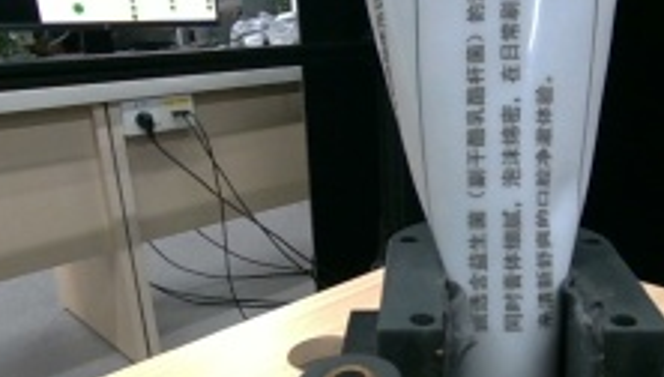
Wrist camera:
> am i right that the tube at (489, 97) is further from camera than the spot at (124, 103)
no
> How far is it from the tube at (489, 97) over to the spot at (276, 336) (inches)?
16.7 in
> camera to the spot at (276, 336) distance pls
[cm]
47.7 cm
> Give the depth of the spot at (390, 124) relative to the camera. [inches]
54.0 in
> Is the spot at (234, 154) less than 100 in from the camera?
yes
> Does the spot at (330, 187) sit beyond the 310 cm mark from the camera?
no
